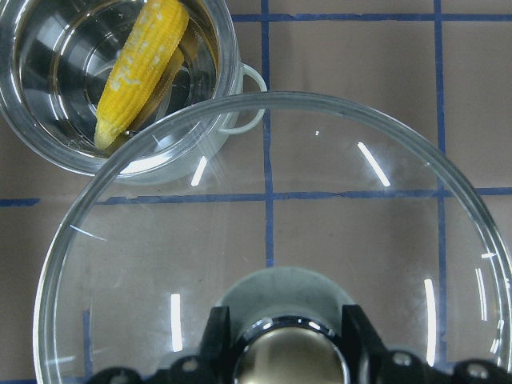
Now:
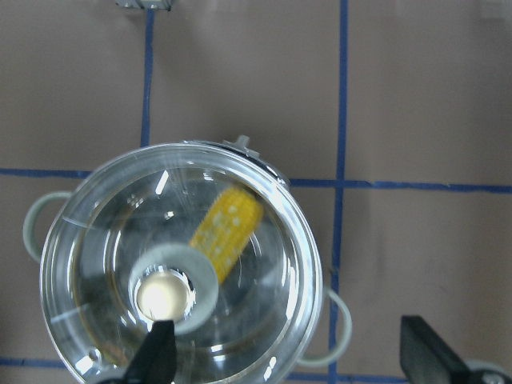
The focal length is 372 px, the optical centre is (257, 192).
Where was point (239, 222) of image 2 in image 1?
[163, 17]
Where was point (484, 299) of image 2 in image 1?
[398, 115]
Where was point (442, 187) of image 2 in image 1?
[356, 17]
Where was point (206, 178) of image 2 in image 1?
out of view
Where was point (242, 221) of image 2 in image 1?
[166, 17]
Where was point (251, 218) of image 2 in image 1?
[175, 16]
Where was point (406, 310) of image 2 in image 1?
[330, 129]
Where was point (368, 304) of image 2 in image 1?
[295, 125]
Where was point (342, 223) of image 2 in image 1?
[268, 53]
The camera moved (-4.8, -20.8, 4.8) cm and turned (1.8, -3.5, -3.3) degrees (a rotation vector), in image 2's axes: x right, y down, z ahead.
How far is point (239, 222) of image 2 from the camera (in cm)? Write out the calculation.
In image 1: (163, 17)
Lens distortion: small
With the camera's turn undone = (163, 17) rotated by (-1.8, 3.5, 3.3) degrees = (198, 29)
Shift in y = 29 - 222 = -193 px
Pixels from centre = 29 - 192 = -163 px
Depth = (focal length · move down - pixels from centre · move ahead) / shift = (372 · (-20.8) - (-163) · 4.8) / (-193) = (-7737.6 - (-782.4)) / (-193) = -6955.2 / (-193) = 36.0 cm
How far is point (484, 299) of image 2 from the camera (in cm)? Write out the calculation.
In image 1: (398, 115)
Lens distortion: small
With the camera's turn undone = (398, 115) rotated by (-1.8, 3.5, 3.3) degrees = (428, 134)
Shift in y = 134 - 299 = -165 px
Pixels from centre = 134 - 192 = -58 px
Depth = (focal length · move down - pixels from centre · move ahead) / shift = (372 · (-20.8) - (-58) · 4.8) / (-165) = (-7737.6 - (-278.4)) / (-165) = -7459.2 / (-165) = 45.2 cm
